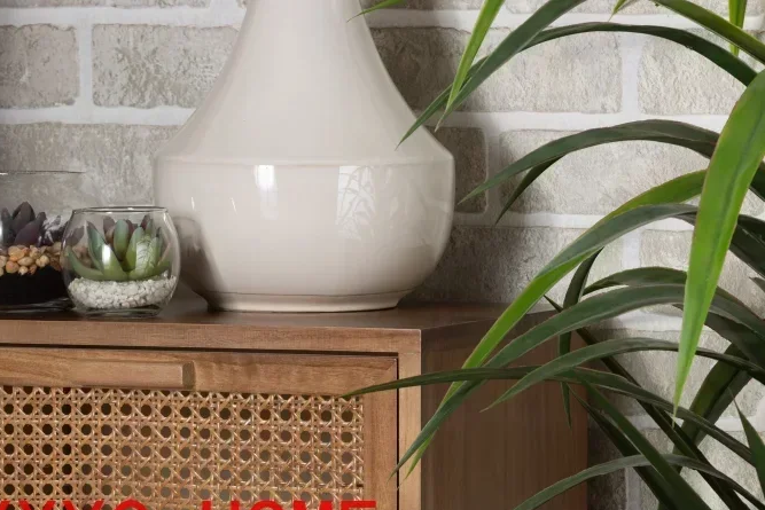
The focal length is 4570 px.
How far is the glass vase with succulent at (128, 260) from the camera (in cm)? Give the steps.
Edge pixels: (61, 260), (180, 260)
Actual span ~ 8.6 cm
Span in the image = 180 - 61 = 119 px
Distance from the camera = focal length * actual span / span in the image = 4570 * 8.6 / 119 = 330.3 cm
